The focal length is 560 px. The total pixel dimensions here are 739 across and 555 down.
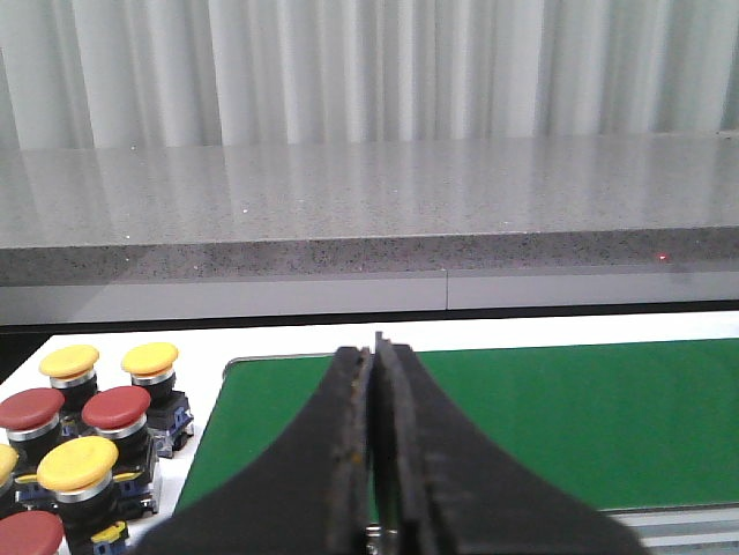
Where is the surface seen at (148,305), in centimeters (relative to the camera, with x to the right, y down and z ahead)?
(-23.3, 5.6, 59.6)

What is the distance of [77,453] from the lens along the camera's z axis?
304mm

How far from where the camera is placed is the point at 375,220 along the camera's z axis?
618mm

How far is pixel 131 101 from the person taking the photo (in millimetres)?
1008

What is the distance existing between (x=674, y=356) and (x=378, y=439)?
34.6cm

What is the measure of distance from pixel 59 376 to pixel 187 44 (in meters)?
0.749

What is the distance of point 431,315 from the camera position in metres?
0.608

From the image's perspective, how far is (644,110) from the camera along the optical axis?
3.385 ft

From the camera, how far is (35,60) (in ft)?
3.245

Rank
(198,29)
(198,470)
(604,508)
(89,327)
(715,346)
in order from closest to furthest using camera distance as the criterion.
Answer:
(604,508) → (198,470) → (715,346) → (89,327) → (198,29)

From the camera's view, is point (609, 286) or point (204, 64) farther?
point (204, 64)

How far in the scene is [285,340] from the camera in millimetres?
569

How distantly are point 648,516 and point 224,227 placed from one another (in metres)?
0.469

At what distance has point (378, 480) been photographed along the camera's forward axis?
109mm

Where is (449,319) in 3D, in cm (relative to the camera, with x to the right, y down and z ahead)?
(8.5, 7.3, 60.9)

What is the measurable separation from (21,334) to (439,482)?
65.7 cm

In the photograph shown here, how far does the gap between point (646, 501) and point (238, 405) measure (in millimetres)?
227

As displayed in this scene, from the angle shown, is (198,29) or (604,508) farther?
(198,29)

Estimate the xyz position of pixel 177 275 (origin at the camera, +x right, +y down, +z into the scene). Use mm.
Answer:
(-198, 24, 582)

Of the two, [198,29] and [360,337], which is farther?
[198,29]

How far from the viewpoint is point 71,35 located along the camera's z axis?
98.2cm

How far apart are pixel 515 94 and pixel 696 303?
53.3cm

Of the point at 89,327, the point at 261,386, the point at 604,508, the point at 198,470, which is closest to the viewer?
the point at 604,508
